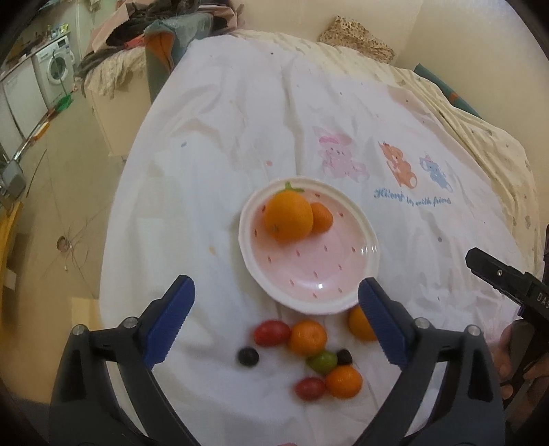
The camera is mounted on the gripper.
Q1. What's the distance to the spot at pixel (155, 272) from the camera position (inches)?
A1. roughly 7.9 inches

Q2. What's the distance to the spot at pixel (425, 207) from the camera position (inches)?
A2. roughly 15.0 inches

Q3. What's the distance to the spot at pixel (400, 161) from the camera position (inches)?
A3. roughly 17.3 inches

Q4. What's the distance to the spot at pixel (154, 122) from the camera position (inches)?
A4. roughly 11.3 inches

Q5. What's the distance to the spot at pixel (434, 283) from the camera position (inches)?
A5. roughly 11.3 inches

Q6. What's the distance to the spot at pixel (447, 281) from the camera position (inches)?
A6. roughly 11.5 inches

